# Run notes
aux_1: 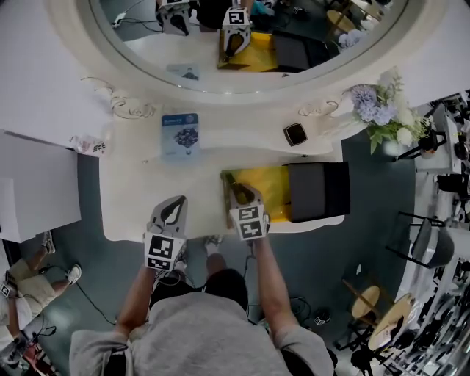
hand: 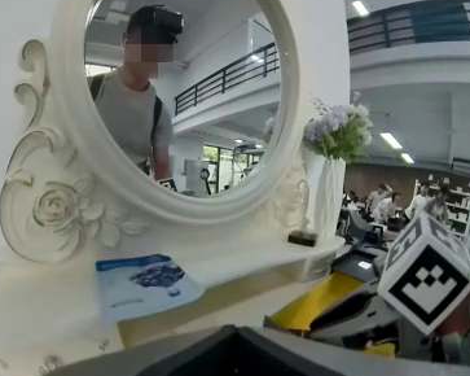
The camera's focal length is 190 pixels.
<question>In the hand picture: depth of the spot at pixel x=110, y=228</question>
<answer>26.2 cm or so.</answer>
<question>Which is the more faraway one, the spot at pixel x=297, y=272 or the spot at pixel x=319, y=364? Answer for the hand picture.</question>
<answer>The spot at pixel x=297, y=272 is deeper.</answer>
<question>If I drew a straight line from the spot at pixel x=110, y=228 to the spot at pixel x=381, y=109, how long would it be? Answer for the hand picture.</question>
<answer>About 408.1 cm apart.</answer>
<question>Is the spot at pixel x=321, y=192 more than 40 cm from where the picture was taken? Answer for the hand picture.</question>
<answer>yes</answer>
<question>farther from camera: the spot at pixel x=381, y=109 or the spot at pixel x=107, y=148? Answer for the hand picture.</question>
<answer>The spot at pixel x=381, y=109, by depth.</answer>
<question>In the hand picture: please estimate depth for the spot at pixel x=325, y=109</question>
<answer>Somewhere near 53.6 cm.</answer>
